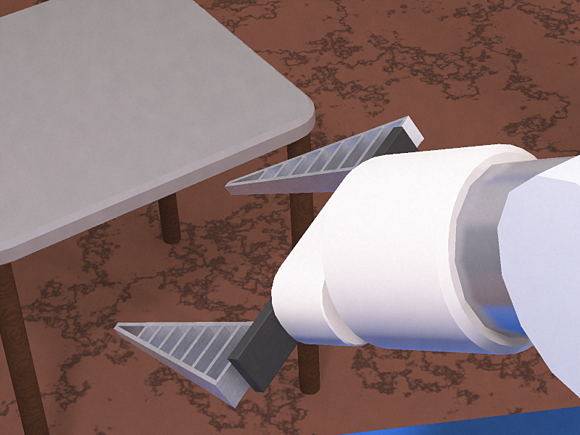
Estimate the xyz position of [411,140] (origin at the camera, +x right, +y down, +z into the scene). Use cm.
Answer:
(5.1, -3.2, 58.7)

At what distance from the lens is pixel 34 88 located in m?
1.657

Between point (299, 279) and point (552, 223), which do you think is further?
point (299, 279)

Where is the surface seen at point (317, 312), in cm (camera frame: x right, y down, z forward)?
(1.0, 3.5, 51.5)

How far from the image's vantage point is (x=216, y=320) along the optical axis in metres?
2.004

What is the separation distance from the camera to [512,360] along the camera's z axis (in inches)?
75.56

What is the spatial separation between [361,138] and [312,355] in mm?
1251

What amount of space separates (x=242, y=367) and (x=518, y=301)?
12.0 centimetres

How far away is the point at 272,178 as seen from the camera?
63.1 centimetres

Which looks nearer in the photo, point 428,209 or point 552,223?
point 552,223

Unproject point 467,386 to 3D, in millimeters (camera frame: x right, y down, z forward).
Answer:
(240, 227, 1887)

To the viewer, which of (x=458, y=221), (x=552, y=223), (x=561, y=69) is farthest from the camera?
(x=561, y=69)

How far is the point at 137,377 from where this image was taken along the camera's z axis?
1.923m

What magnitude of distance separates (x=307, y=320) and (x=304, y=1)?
7.171ft

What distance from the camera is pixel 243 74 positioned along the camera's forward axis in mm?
1662

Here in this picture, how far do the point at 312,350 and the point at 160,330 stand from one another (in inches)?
49.48

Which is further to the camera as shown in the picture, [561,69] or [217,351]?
[561,69]

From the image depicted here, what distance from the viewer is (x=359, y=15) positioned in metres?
2.614

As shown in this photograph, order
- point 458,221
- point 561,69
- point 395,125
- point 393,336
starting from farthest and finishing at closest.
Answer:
1. point 561,69
2. point 395,125
3. point 393,336
4. point 458,221

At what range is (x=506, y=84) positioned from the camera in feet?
7.951

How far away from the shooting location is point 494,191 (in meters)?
0.464

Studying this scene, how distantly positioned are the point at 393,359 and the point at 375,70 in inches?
27.89

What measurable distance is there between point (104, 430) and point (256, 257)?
387 mm
